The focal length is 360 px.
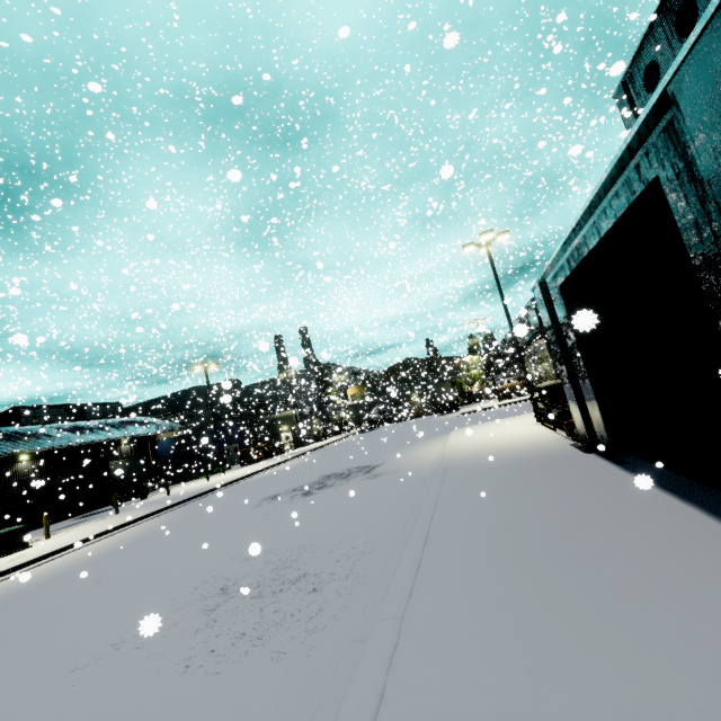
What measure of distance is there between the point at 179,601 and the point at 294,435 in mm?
40625

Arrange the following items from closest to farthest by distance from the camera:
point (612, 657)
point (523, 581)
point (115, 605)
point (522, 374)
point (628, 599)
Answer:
point (612, 657), point (628, 599), point (523, 581), point (115, 605), point (522, 374)

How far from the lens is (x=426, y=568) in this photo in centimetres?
528

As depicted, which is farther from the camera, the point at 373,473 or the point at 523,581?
the point at 373,473

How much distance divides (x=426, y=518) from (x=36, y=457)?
128 ft

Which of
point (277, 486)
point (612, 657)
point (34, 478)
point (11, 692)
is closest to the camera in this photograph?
point (612, 657)

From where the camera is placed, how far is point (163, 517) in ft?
58.5

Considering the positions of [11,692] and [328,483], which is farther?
[328,483]

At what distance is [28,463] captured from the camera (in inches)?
1223

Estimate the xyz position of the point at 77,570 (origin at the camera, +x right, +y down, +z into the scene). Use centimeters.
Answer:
(-893, 662, 1137)

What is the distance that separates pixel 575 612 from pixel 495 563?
1430mm

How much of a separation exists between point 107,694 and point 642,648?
6.04 meters

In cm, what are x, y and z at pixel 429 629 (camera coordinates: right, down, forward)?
(74, 289, 387)

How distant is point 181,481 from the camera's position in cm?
3584

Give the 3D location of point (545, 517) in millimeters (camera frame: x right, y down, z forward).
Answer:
(3135, 2658, 6098)

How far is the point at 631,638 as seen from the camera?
310 centimetres

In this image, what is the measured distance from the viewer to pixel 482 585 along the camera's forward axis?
4.50 metres

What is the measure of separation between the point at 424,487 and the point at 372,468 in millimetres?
6914

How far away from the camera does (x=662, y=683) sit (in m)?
2.62

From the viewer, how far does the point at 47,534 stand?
1809 centimetres

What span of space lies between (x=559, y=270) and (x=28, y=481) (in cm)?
4166

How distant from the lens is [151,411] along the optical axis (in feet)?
144

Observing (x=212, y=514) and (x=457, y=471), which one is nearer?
(x=457, y=471)
